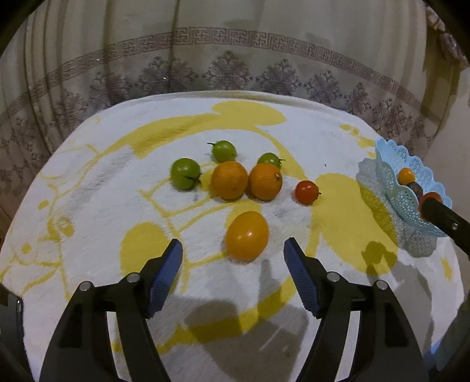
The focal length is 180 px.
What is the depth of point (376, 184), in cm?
22.7
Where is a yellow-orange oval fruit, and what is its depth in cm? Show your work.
Pixel: (247, 236)
Edge pixels: (232, 257), (262, 215)
Apparent size = sqrt((262 - 232)^2 + (257 - 215)^2) = 52 px
Actual size ≈ 4.2 cm
Distance = focal length * actual size / apparent size = 180 * 4.2 / 52 = 14.5 cm
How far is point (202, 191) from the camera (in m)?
0.200
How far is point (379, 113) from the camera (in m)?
0.419
